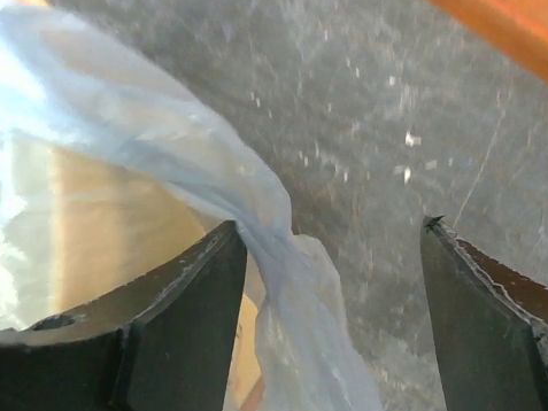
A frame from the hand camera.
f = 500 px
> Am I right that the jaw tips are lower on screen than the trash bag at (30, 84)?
Yes.
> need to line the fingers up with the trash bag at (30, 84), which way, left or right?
My answer: left.
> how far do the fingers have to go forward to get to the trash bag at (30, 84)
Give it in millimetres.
About 14 millimetres.
